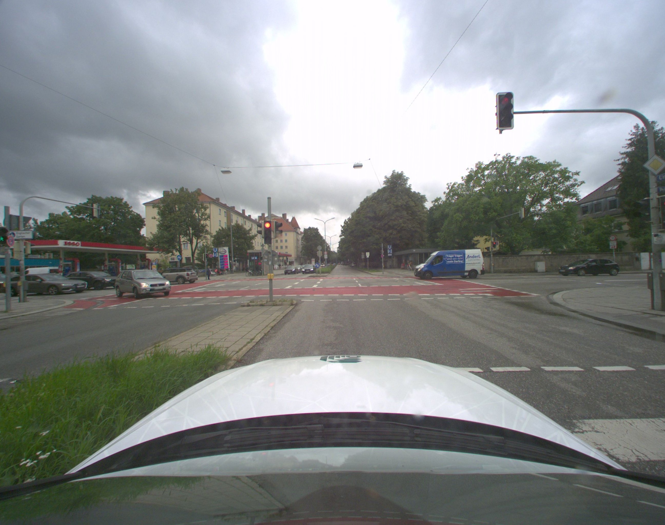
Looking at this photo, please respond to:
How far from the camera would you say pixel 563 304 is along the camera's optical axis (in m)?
8.19

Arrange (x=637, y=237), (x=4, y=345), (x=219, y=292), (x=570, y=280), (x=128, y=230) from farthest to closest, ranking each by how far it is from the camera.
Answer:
1. (x=128, y=230)
2. (x=637, y=237)
3. (x=570, y=280)
4. (x=219, y=292)
5. (x=4, y=345)

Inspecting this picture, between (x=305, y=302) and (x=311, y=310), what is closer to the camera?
(x=311, y=310)

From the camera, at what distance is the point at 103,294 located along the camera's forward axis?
16.2m

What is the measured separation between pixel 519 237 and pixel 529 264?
3270mm

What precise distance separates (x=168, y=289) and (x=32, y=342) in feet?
29.9

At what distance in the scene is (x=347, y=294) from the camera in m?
12.0

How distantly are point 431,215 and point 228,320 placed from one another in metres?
36.6

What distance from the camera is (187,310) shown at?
29.6ft

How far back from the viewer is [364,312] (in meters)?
7.66

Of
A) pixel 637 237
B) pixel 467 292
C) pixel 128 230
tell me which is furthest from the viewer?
pixel 128 230

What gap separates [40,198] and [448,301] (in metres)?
21.2

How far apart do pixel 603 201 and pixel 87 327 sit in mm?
56833

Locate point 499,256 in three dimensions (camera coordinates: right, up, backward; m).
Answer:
(17.14, 0.48, -26.27)

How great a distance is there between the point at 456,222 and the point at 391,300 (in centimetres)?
1952

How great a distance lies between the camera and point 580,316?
263 inches

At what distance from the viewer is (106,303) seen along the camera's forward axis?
12.0 meters

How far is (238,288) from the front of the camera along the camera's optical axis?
17.3m

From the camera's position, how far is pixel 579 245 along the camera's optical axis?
2745cm

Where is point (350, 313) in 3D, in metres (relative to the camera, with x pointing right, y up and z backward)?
(0.41, -1.57, -7.62)

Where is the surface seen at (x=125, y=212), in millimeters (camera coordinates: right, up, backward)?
(-49869, 11345, -58731)

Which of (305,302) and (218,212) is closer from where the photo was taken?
(305,302)

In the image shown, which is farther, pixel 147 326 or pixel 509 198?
pixel 509 198
